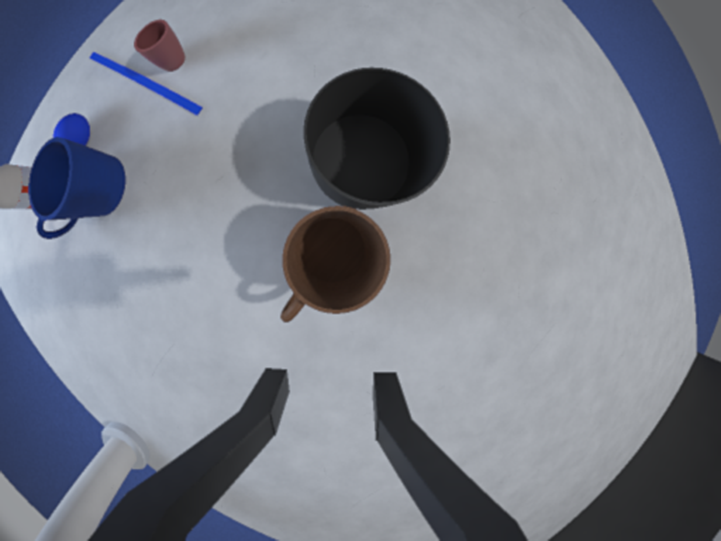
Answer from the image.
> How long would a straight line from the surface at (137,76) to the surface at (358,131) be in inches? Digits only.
12.0
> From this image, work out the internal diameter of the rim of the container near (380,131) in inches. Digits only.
4.3
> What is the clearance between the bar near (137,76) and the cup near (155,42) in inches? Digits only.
0.7
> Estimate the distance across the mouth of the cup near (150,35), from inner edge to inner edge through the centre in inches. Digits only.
1.5
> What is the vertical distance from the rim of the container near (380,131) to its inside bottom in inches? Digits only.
4.0
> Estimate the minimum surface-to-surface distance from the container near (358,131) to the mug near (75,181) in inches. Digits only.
9.1
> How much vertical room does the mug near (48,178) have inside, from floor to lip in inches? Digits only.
3.9
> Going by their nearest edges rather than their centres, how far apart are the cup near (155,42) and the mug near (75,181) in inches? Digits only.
4.6
